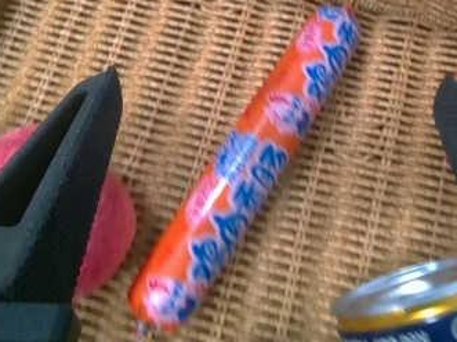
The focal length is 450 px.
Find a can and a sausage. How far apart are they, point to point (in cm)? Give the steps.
Can: at (428, 305), depth ≈ 16.2 cm
Sausage: at (254, 155), depth ≈ 19.4 cm
Offset in the image plane ≈ 8.1 cm
Depth offset = 19.4 − 16.2 = 3.2 cm
Straight-line distance = √(offset in the image plane² + depth offset²) = √(8.1² + 3.2²) = 8.7 cm
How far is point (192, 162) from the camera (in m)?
0.222
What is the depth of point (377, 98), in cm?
23.4
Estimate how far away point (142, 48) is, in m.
0.239
